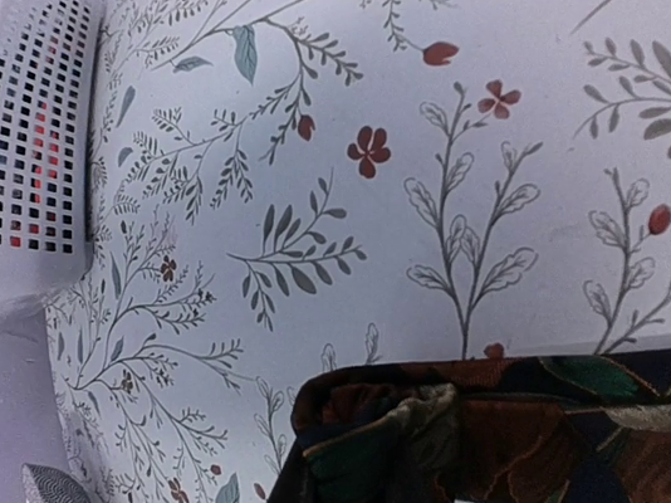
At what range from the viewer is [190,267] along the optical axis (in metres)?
0.197

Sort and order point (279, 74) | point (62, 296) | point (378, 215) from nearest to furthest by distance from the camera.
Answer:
point (378, 215) < point (279, 74) < point (62, 296)

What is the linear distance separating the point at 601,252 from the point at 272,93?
0.447 feet

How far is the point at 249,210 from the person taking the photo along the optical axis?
0.173 meters

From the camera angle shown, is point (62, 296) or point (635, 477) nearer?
point (635, 477)

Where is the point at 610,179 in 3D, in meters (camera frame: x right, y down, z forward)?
(0.070, -0.018, 0.093)

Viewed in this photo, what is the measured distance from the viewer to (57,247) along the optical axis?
248 millimetres

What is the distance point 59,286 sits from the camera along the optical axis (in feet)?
0.851

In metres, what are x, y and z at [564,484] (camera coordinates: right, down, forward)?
(0.056, 0.059, 0.085)

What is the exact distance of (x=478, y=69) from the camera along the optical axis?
0.377 feet

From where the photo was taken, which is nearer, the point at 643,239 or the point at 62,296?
the point at 643,239

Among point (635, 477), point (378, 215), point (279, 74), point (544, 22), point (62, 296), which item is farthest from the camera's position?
point (62, 296)

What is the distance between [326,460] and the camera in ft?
0.239

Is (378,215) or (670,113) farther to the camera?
(378,215)

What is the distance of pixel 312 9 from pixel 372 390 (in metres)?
0.146

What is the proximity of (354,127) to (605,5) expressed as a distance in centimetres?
9.0

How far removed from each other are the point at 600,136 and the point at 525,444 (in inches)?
3.19

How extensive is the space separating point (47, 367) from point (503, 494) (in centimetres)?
48.8

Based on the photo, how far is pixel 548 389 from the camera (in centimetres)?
9.3

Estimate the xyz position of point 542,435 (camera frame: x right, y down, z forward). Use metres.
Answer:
(0.050, 0.046, 0.090)

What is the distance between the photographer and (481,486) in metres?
0.099

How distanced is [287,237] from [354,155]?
1.58 inches

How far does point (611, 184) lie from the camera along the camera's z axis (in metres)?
0.092
